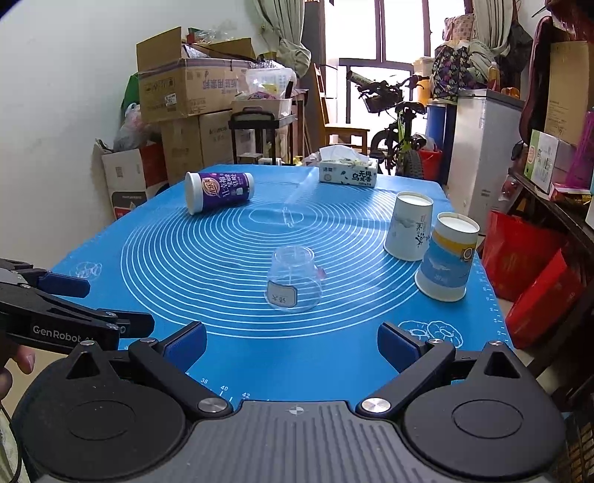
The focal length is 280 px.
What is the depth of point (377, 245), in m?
0.400
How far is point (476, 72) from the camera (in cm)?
123.2
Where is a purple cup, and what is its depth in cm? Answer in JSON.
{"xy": [207, 190], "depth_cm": 47.3}
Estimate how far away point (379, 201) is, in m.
0.544
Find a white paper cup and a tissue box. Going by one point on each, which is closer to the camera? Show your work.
White paper cup: pixel (407, 239), depth ≈ 35.1 cm
Tissue box: pixel (341, 171), depth ≈ 62.0 cm
Comparison: 35.1 < 62.0
Answer: white paper cup
